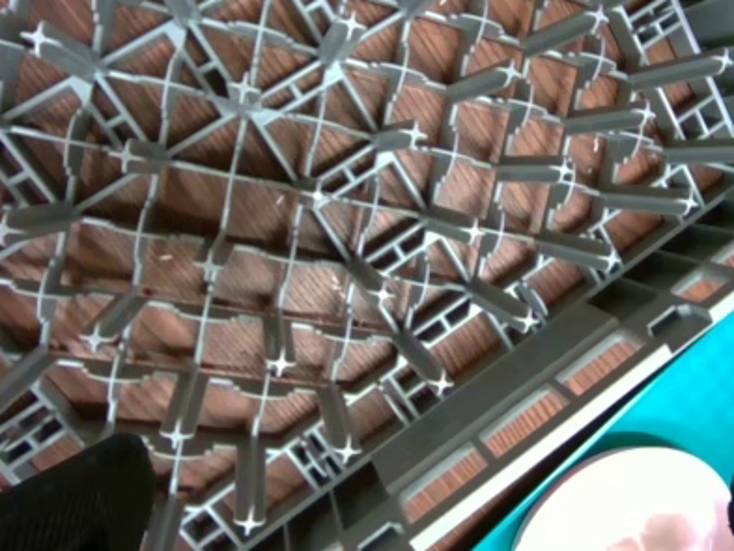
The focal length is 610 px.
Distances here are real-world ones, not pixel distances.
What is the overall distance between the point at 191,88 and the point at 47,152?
7.7 centimetres

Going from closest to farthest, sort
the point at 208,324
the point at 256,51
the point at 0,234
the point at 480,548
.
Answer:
the point at 0,234 < the point at 256,51 < the point at 208,324 < the point at 480,548

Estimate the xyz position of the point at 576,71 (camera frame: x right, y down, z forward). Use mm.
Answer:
(127, -124, 353)

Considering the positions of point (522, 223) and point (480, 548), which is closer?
point (522, 223)

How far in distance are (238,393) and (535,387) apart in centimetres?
16.7

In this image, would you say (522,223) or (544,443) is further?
(522,223)

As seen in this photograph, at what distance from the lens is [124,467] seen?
3.71 inches

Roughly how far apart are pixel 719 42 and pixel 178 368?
37.1 cm

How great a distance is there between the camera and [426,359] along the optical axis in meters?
0.325

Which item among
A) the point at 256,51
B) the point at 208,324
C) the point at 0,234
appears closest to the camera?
the point at 0,234

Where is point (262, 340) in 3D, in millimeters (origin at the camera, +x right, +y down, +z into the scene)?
(-58, 37, 357)

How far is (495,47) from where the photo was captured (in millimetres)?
345

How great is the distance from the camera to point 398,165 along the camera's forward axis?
1.131ft

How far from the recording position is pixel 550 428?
29.2cm

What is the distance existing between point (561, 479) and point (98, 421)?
0.281 m

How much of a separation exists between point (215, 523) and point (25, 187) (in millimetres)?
208

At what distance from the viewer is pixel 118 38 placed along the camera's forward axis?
31.9cm

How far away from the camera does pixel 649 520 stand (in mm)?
407

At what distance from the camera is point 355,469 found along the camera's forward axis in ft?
1.203

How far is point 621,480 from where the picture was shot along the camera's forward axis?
0.394m

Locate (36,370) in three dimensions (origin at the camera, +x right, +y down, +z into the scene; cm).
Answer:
(-15.7, 4.5, 31.4)

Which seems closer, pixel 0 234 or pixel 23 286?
pixel 0 234

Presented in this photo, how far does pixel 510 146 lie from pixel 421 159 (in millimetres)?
56
